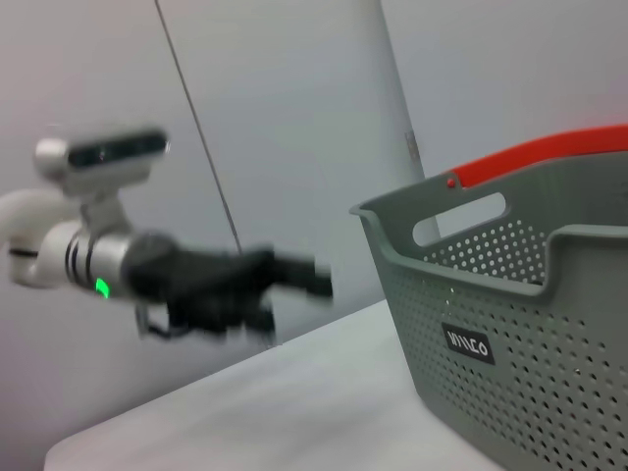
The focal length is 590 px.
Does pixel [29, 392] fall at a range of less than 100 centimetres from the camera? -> Yes.
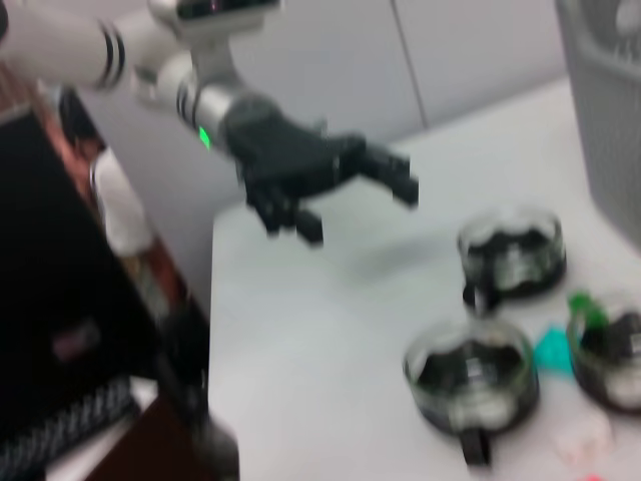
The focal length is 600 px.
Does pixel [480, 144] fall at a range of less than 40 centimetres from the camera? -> No.
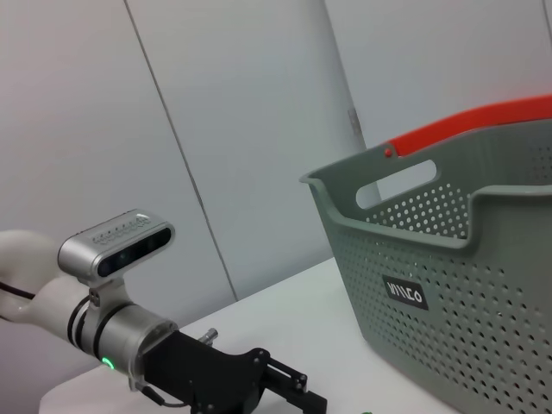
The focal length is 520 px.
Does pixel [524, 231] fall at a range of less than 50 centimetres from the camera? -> Yes.
